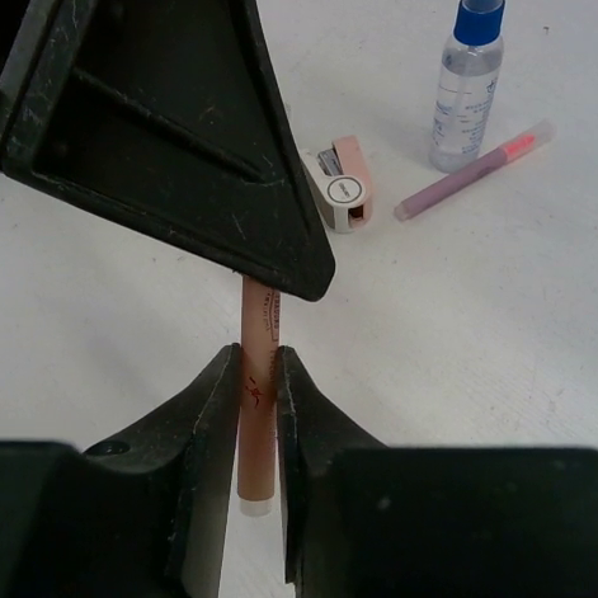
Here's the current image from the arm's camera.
[request] Which side of the fingers is the purple pen located at 535,137 on, and how far over, in mm? Just the number. Use signs: + is left.
[reply] -172
[request] What's the along-axis gap between the gripper tips and the purple pen located at 535,137, in mm? Just the number.
[reply] 208
